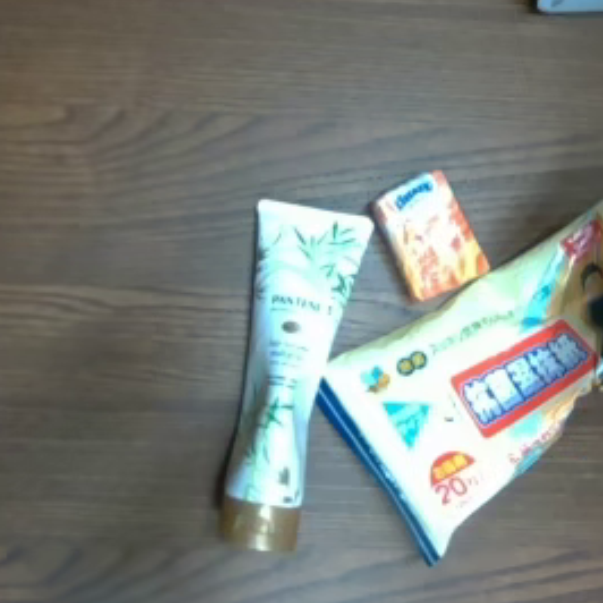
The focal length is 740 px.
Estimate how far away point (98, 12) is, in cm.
51.8
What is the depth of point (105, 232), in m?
0.49
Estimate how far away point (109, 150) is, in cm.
50.2
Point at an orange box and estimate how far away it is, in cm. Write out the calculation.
Pixel: (420, 216)
Edge pixels: (402, 184), (455, 289)
Apparent span = sqrt((455 - 402)^2 + (289 - 184)^2) = 118 px
Actual span: about 7.7 cm
Depth = focal length * actual span / apparent span = 740 * 7.7 / 118 = 48.3 cm
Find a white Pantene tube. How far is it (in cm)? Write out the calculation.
Pixel: (309, 239)
Edge pixels: (258, 546), (315, 209)
Apparent span = sqrt((315 - 258)^2 + (546 - 209)^2) = 342 px
Actual span: about 20.9 cm
Depth = focal length * actual span / apparent span = 740 * 20.9 / 342 = 45.2 cm
